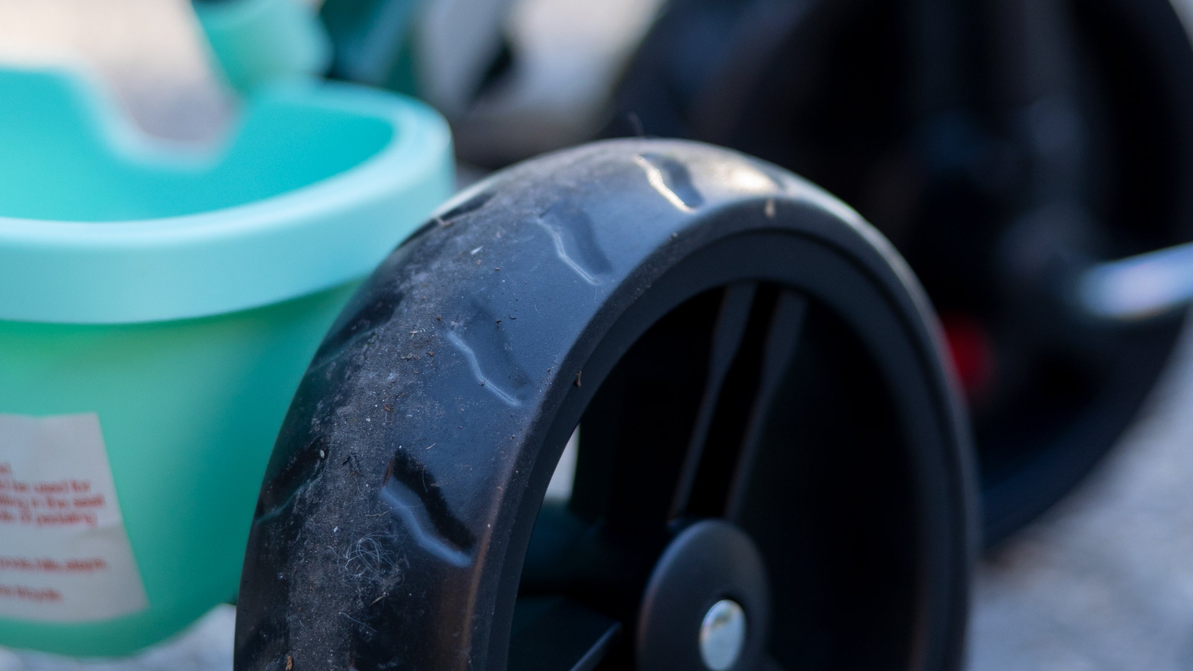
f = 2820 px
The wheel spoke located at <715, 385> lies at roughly 56.7 cm from the camera.
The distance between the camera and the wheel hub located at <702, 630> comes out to 56.1 cm.
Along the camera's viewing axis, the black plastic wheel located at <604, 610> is 55.7 cm out.
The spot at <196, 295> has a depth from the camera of 53.5 cm.
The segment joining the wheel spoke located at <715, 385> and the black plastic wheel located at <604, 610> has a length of 5.1 cm.
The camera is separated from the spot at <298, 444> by 52.0 cm.
